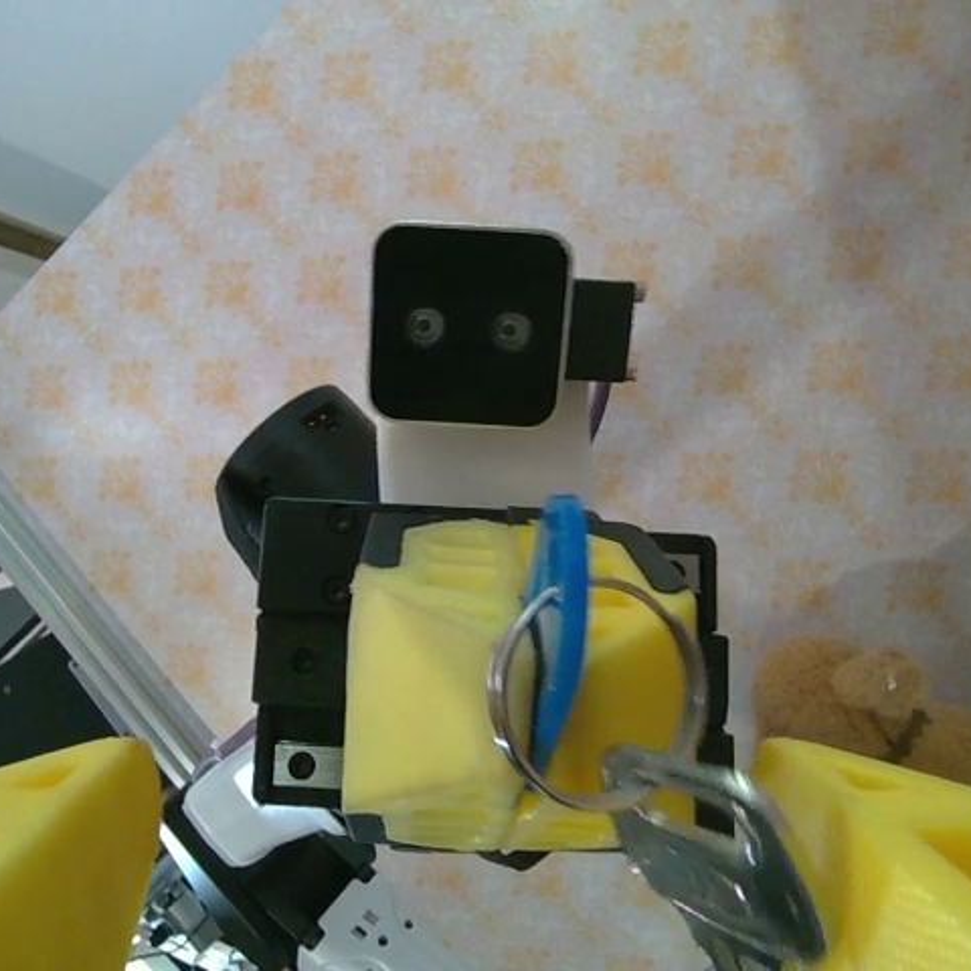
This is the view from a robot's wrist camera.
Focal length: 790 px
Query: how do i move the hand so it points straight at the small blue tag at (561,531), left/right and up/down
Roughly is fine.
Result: right: 1 cm, up: 3 cm
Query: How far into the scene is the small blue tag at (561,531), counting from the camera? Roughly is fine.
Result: approximately 8 cm
